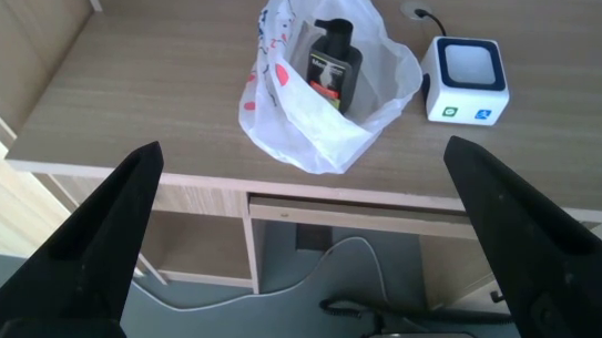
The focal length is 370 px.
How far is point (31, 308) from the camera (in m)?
0.071
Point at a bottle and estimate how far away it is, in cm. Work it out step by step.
Position in the image: (336, 57)
Edge pixels: (308, 59), (358, 69)
Span in pixels = sqrt((358 - 308)^2 + (69 - 59)^2) = 51 px
Real span: about 6.3 cm
Distance from the camera = focal length * real span / span in pixels = 370 * 6.3 / 51 = 45.7 cm
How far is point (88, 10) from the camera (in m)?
0.641
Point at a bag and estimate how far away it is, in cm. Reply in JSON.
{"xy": [316, 139], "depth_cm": 42.6}
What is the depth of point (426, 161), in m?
0.476
